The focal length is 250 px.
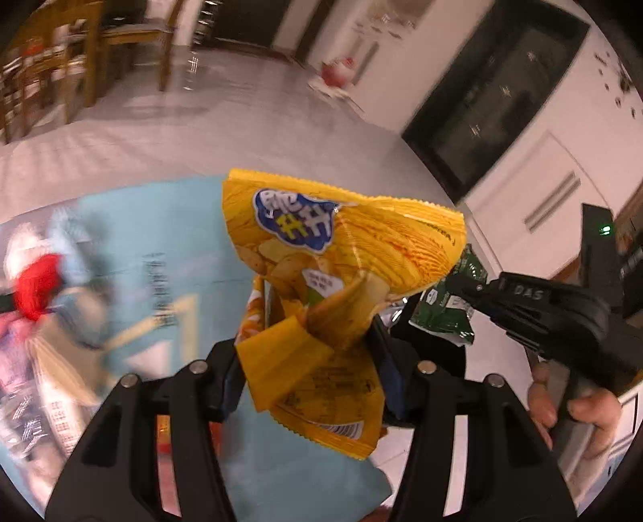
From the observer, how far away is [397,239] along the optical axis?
7.8 centimetres

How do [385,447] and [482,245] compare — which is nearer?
[385,447]

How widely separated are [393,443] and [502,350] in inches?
35.54

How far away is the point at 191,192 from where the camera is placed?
330 mm

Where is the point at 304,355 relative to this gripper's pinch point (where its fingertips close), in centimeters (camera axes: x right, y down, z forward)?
(-0.2, 0.0, -4.5)

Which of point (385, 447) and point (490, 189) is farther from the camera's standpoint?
point (490, 189)

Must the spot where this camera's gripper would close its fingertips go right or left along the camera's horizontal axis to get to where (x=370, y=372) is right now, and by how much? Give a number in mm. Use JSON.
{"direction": "right", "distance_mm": 28}

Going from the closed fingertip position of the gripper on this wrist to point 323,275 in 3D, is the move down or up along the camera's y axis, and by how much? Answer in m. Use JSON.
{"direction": "up", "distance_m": 0.029}

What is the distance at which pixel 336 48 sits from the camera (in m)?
2.010

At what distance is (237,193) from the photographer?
0.088m

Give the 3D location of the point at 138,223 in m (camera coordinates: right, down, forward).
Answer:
(-0.229, -0.047, 0.268)

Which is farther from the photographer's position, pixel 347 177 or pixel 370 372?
pixel 347 177

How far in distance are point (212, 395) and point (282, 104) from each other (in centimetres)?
178.4

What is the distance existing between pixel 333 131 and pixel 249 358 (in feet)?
5.386

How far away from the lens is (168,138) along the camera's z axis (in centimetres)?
85.0

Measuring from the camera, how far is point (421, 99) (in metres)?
1.739

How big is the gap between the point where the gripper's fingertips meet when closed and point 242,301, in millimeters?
167

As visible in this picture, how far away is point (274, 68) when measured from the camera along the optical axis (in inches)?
82.41

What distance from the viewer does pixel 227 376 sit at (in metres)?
0.073

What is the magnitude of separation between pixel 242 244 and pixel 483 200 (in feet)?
5.997

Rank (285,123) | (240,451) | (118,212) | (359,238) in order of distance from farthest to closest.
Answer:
(285,123) > (118,212) > (240,451) > (359,238)

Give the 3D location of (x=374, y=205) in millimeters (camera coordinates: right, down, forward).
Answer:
(20, -17, 76)

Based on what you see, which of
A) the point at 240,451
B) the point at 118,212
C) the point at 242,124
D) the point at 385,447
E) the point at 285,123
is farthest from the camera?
the point at 285,123

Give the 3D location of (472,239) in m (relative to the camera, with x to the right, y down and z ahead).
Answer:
(1.115, -0.142, 1.450)

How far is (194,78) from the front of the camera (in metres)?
1.314

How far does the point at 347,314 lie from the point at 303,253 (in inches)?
1.06

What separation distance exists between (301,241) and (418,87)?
7.752 feet
